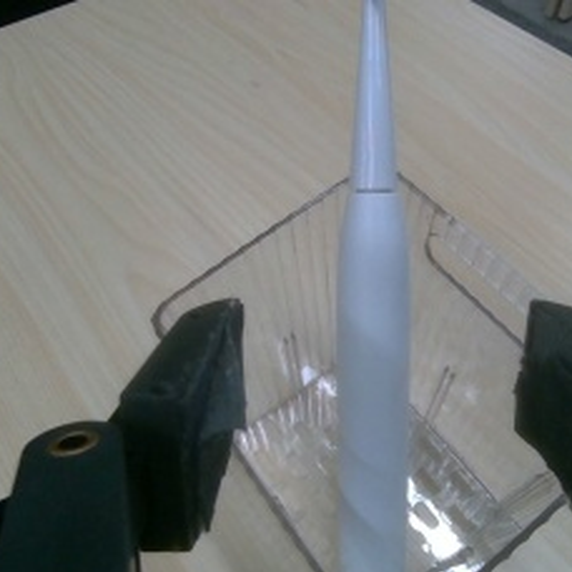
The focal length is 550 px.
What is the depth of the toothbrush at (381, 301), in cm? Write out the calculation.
Actual span ≈ 2.2 cm
Opposite edges: (339, 301), (407, 301)
Span in the image = 407 − 339 = 68 px
Distance = focal length × actual span ÷ span in the image = 550 × 2.2 ÷ 68 = 17.8 cm
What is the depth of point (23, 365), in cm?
27.1
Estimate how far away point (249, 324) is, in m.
0.198
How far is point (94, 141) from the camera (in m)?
0.363
